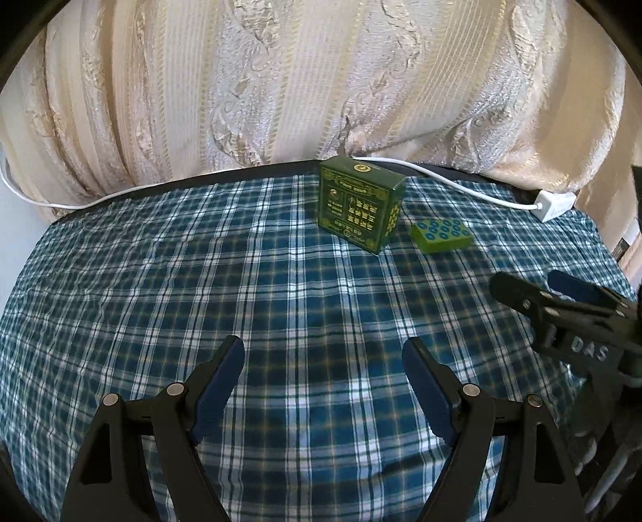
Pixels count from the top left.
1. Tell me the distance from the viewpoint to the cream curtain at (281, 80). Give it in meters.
0.23 m.
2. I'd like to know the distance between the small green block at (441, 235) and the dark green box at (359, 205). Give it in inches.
It comes to 3 in.
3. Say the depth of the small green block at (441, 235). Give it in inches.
The camera is 8 in from the small green block at (441, 235).
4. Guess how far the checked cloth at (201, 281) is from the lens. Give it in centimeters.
Looks like 19 cm.
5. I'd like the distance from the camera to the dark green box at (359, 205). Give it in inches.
The dark green box at (359, 205) sits about 7 in away.
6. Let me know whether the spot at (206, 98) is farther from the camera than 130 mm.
yep
